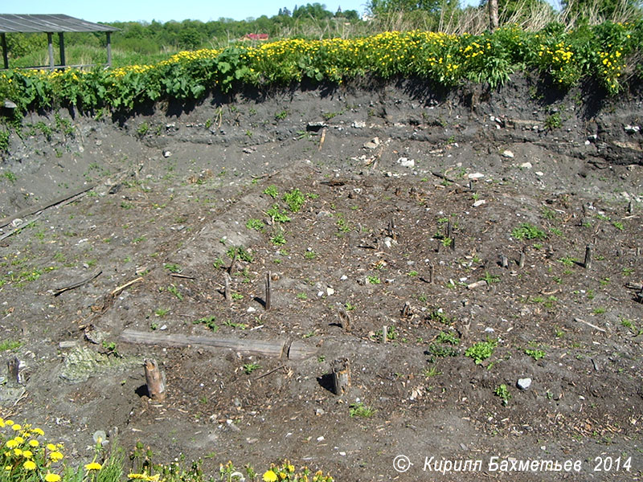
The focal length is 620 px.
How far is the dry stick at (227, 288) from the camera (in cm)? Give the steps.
Endpoints: (226, 272), (228, 301)
Real span ≈ 32.6 cm
Apparent span = √((228 − 226)² + (301 − 272)²) = 29 px
Distance = focal length × real span ÷ apparent span = 620 × 32.6 ÷ 29 = 697.0 cm
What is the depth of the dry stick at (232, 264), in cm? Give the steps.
Endpoints: (237, 251), (228, 274)
Real span ≈ 29.8 cm
Apparent span = √((237 − 228)² + (274 − 251)²) = 25 px
Distance = focal length × real span ÷ apparent span = 620 × 29.8 ÷ 25 = 739.0 cm
